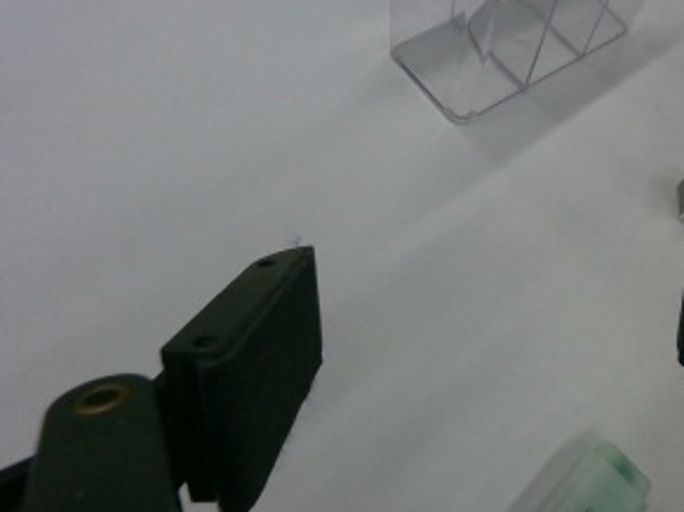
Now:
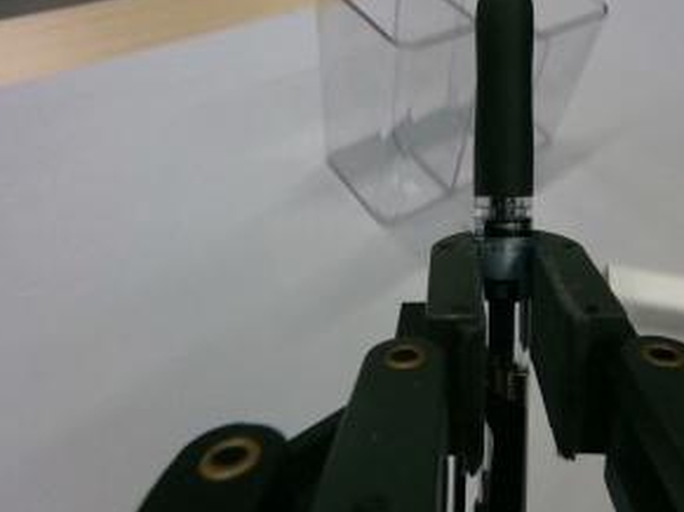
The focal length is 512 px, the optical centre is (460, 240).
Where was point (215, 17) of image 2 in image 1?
out of view
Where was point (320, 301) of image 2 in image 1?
[397, 203]
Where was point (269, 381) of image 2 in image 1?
[354, 281]
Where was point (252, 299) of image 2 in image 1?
[329, 201]
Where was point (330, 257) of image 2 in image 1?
[402, 157]
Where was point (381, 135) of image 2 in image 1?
[465, 17]
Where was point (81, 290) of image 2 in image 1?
[162, 192]
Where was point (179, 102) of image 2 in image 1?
out of view
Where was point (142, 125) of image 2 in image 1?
[196, 20]
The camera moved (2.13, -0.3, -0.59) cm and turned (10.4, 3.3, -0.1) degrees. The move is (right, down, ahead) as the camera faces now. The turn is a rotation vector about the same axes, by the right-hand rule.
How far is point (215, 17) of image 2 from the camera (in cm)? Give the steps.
Same point in image 1: out of view, so can't triangulate
Depth ~ 36.9 cm
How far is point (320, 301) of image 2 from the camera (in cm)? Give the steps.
Same point in image 1: (397, 203)
Lens distortion: small
Corrected for the turn = (397, 203) rotated by (-10.4, -3.3, 0.1) degrees = (366, 296)
Disparity in x = 366 - 320 = 46 px
Pixels from centre = 366 - 460 = -94 px
Depth = (focal length * move right - pixels from centre * move ahead) / disparity = (512 * 2.13 - (-94) * (-0.59)) / 46 = (1090.56 - 55.46) / 46 = 1035.1 / 46 = 22.5 cm
